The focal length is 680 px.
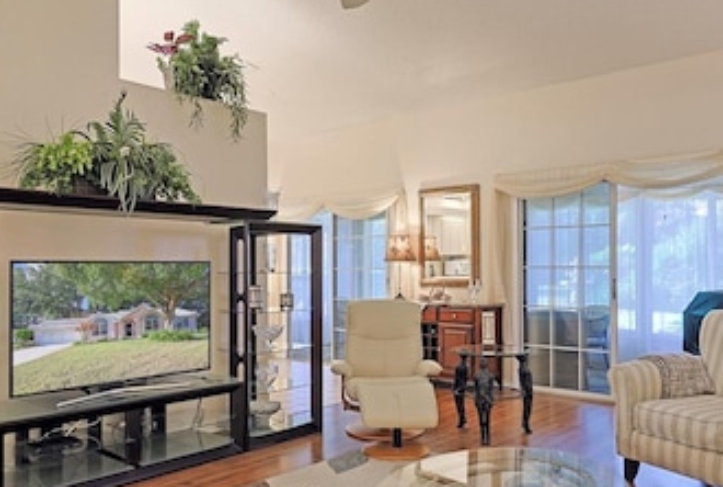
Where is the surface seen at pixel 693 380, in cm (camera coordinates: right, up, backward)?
(182, -75, -372)

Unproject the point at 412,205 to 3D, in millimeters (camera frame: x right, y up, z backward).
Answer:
(548, 406, -7229)

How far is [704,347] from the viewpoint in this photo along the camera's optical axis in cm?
388

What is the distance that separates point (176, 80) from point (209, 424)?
2410 mm

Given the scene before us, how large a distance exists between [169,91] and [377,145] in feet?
10.8

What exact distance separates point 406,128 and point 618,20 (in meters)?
2.73

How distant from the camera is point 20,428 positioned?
11.0ft

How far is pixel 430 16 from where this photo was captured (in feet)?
17.2

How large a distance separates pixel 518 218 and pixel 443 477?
166 inches

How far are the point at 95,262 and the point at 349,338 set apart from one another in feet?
6.21

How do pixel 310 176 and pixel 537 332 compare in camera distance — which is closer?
pixel 537 332

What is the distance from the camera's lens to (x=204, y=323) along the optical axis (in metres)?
4.60

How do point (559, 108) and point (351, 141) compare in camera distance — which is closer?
point (559, 108)

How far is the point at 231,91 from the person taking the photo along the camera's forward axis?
493 cm

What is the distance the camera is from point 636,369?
358 centimetres

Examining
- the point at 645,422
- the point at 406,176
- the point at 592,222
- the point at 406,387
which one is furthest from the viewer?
the point at 406,176

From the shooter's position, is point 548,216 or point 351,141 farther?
point 351,141

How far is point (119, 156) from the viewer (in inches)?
150

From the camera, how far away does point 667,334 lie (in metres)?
5.80

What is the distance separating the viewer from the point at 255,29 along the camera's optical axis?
583 cm

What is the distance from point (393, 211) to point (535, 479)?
16.2ft

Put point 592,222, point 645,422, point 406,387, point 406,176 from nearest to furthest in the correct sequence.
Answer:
point 645,422 < point 406,387 < point 592,222 < point 406,176

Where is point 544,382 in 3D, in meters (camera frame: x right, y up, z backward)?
(1.72, -1.31, -6.37)
